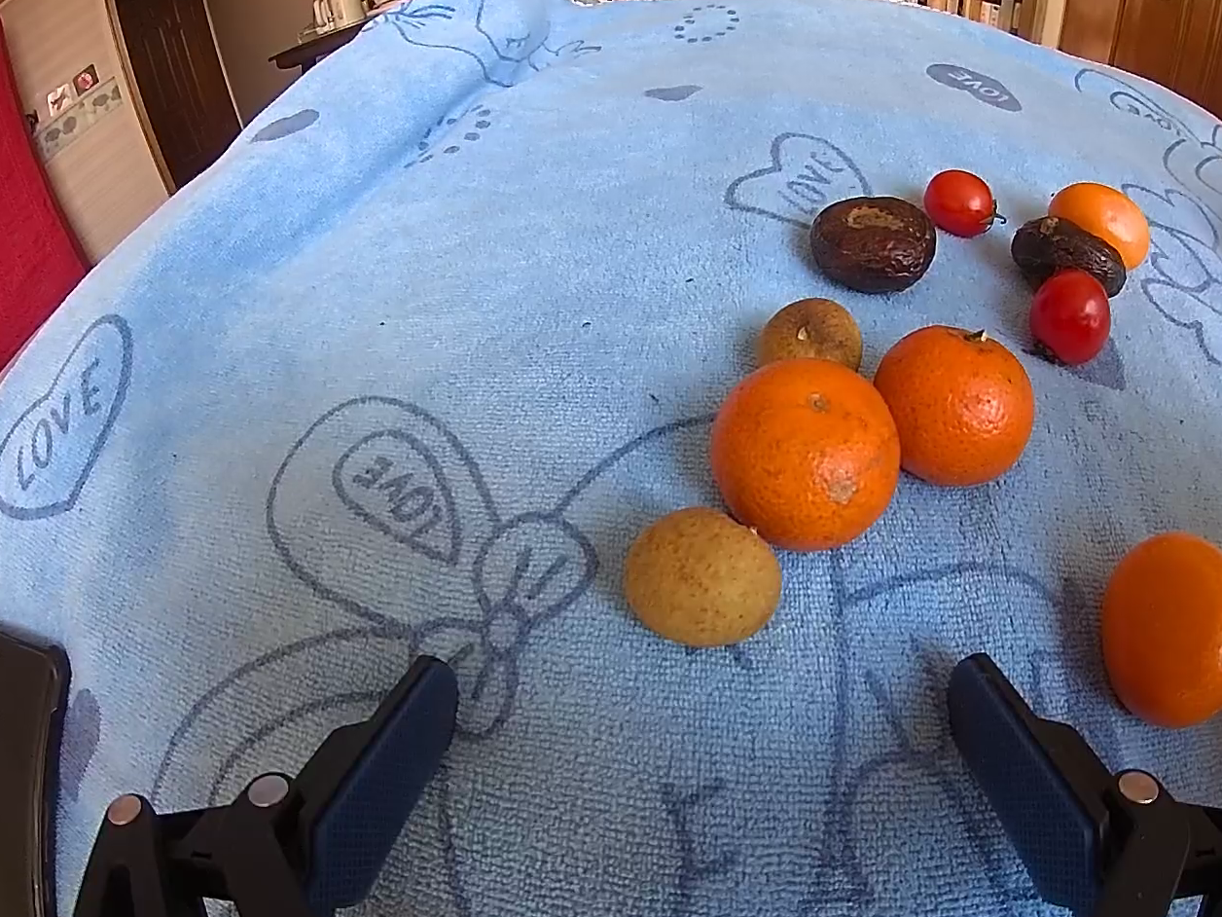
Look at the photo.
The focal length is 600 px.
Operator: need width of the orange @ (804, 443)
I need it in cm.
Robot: 3.6 cm.
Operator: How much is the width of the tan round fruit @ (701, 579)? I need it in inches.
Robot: 1.1 in.
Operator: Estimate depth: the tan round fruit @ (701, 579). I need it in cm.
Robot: 10.0 cm.
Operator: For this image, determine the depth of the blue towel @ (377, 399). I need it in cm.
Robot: 15.1 cm.
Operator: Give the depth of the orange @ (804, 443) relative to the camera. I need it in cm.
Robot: 10.7 cm.
